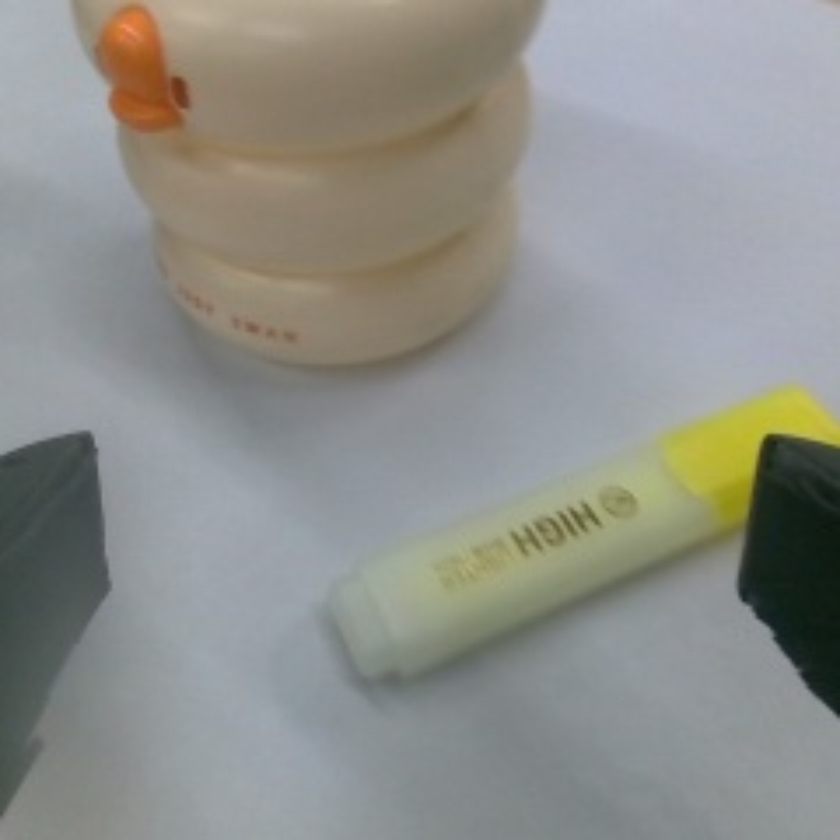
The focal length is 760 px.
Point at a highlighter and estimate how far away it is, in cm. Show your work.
Pixel: (593, 526)
Endpoints: (346, 640), (835, 416)
Apparent size = sqrt((835 - 346)^2 + (640 - 416)^2) = 538 px
Actual size: about 12.0 cm
Depth = focal length * actual size / apparent size = 760 * 12.0 / 538 = 17.0 cm
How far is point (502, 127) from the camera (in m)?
0.168
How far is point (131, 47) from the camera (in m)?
0.138
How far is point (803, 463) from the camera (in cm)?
8.3
